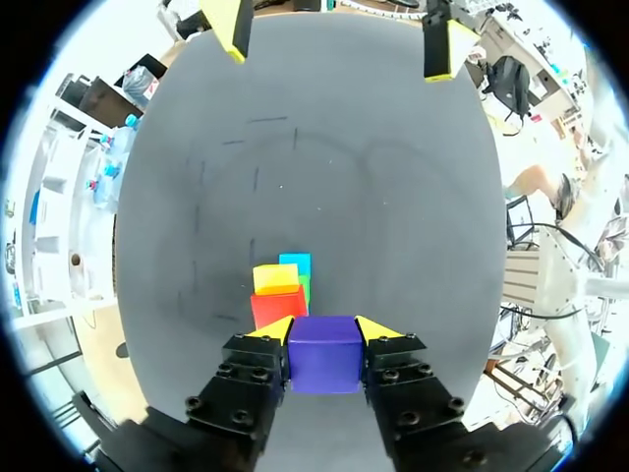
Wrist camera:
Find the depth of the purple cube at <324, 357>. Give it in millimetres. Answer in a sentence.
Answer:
The estimated depth of the purple cube at <324, 357> from the camera is 77 mm.
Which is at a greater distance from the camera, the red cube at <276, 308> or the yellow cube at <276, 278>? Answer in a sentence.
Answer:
Out of the red cube at <276, 308> and the yellow cube at <276, 278>, the one further from the camera is the yellow cube.
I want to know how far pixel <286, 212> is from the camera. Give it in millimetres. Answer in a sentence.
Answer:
The image puts pixel <286, 212> at a depth of 240 mm.
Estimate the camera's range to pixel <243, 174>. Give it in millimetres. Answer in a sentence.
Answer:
In camera coordinates, pixel <243, 174> has a depth of 241 mm.
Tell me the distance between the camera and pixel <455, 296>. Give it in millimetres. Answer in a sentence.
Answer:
Pixel <455, 296> sits 238 mm from the camera.
